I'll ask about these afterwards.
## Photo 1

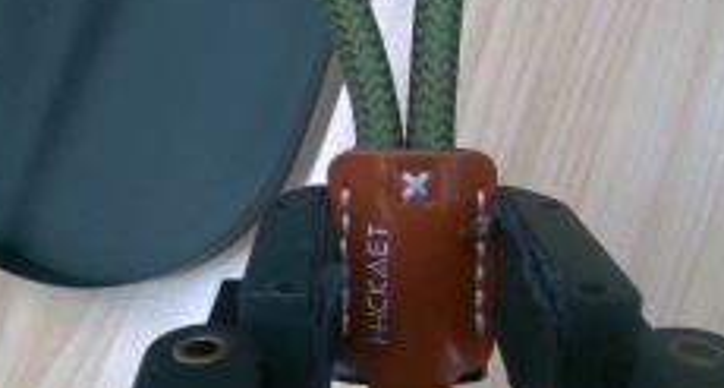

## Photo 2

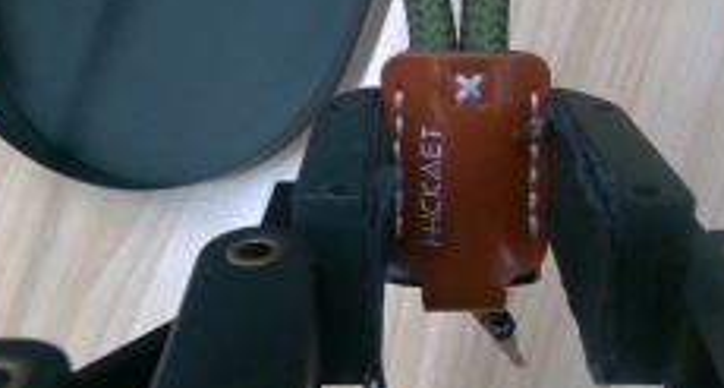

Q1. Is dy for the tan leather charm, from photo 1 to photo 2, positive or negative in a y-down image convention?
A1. negative

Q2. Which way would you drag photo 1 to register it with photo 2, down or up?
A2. up

